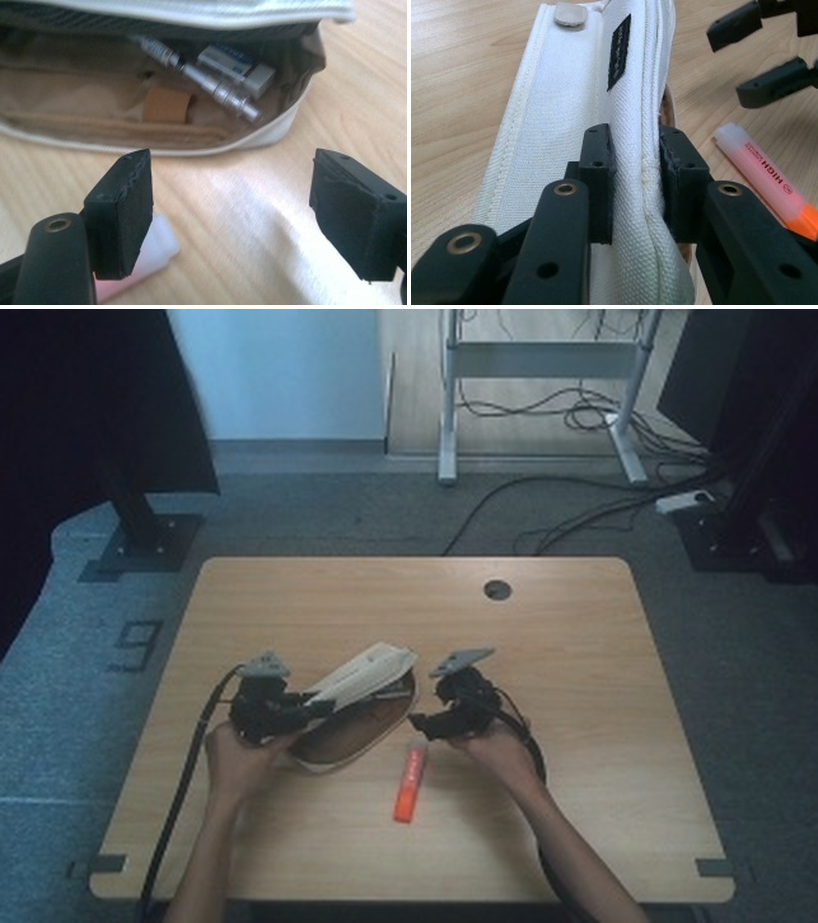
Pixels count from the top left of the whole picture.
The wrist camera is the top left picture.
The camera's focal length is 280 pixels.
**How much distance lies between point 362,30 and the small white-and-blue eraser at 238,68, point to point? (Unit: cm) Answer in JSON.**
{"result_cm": 10.3}

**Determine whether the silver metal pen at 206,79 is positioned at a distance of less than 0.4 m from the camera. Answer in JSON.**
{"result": true}

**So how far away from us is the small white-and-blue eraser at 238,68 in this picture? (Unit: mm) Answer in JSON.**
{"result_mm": 153}

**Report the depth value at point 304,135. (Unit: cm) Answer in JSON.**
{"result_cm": 15.6}

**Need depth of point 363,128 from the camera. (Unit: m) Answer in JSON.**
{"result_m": 0.155}

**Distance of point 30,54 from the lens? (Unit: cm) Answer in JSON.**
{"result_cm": 18.5}

